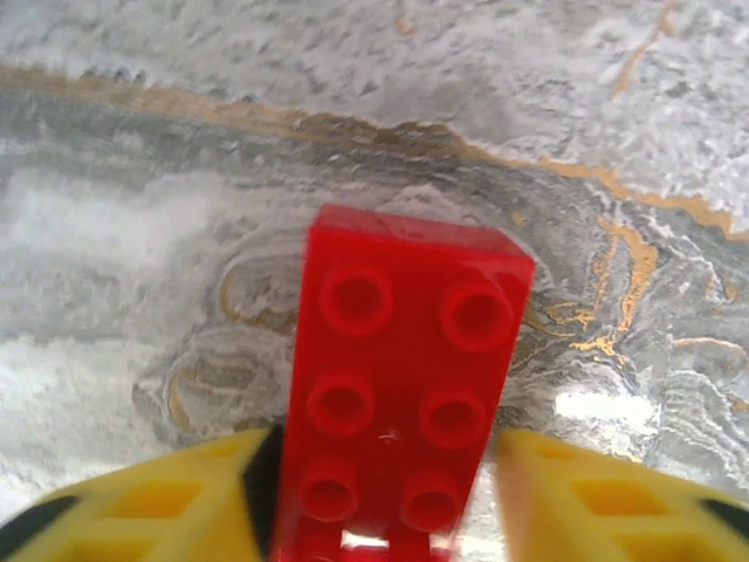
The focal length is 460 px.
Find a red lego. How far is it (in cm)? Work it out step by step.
Pixel: (412, 309)
Edge pixels: (292, 380), (495, 409)
Size in the image = sqrt((495 - 292)**2 + (409 - 380)**2) = 205 px
Physical size ~ 3.0 cm
Distance = focal length * physical size / size in the image = 460 * 3.0 / 205 = 6.7 cm
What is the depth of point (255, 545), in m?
0.078
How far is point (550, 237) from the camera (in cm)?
8.0
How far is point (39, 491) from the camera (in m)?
0.097
